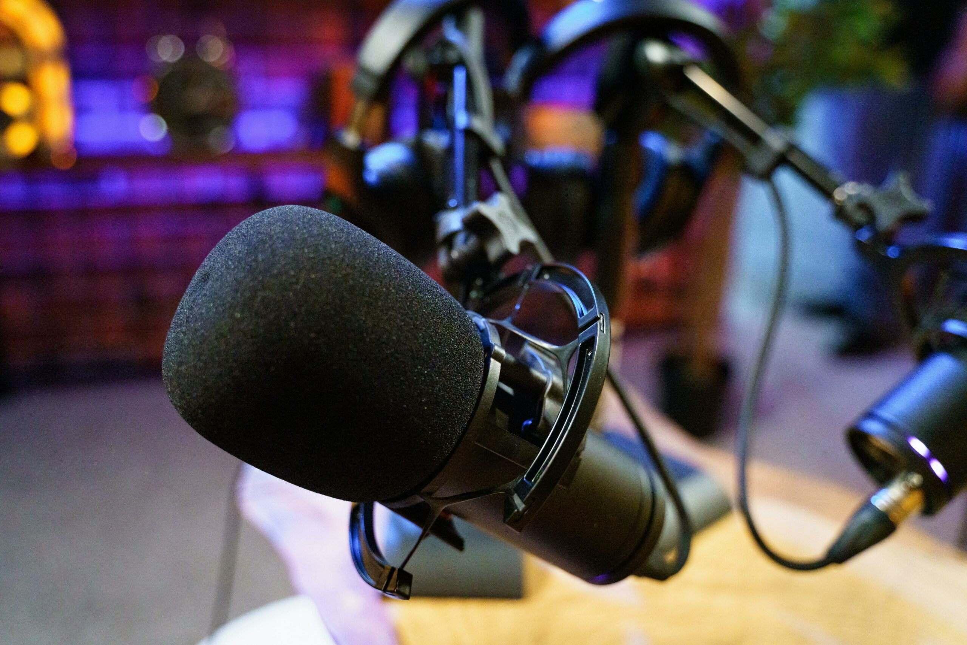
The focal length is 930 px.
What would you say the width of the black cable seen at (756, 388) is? 0.6 centimeters
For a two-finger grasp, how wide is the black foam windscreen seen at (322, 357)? 8.1 centimeters
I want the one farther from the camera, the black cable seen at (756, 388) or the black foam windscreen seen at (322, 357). The black cable
